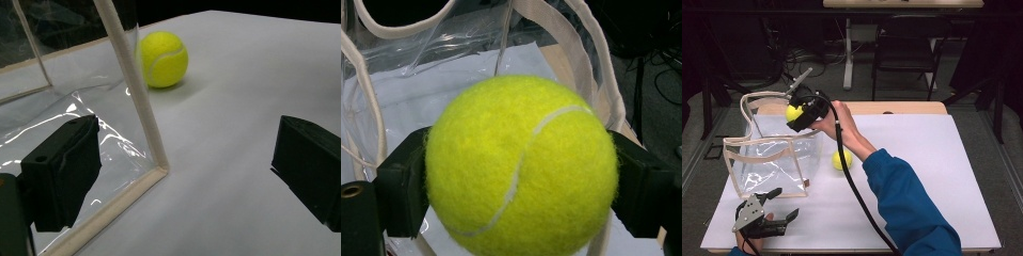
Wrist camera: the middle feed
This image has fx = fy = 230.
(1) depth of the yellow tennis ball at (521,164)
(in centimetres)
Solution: 6.0 centimetres.
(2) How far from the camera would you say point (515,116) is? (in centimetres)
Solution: 6.5 centimetres.
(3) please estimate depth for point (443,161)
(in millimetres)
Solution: 67 millimetres.
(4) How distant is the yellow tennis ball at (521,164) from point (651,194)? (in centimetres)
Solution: 4.3 centimetres.
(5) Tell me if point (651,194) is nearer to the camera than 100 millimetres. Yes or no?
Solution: Yes.
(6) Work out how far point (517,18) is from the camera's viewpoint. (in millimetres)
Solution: 289 millimetres.
